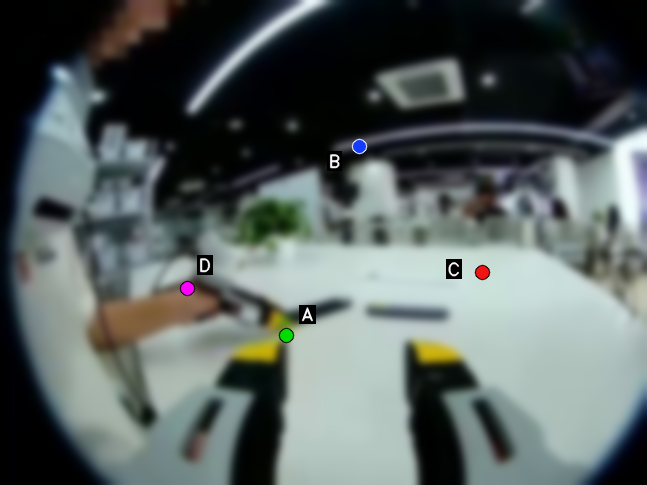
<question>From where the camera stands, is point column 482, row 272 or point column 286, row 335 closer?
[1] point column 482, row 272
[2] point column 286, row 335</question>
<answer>2</answer>
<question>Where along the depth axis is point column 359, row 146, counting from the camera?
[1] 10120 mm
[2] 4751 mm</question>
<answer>2</answer>
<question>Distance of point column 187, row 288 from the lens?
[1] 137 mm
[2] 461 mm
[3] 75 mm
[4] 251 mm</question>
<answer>4</answer>
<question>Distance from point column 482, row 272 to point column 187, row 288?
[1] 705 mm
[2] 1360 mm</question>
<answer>1</answer>
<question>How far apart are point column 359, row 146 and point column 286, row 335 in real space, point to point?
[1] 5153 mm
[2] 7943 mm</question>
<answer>1</answer>
